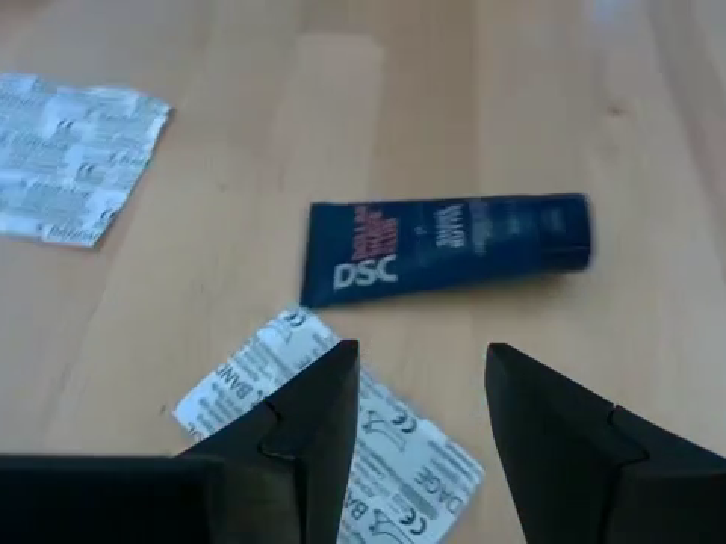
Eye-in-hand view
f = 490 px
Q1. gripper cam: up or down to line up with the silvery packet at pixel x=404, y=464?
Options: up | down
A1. down

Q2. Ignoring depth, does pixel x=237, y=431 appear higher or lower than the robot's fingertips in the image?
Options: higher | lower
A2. lower

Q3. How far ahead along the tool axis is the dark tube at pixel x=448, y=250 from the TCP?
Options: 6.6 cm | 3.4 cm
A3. 6.6 cm

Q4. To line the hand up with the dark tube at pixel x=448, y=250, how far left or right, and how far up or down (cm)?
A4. 1.5 cm right; 0.6 cm up

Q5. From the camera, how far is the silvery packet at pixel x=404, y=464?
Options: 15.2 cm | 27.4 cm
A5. 15.2 cm

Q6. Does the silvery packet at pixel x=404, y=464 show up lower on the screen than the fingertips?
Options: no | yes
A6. yes

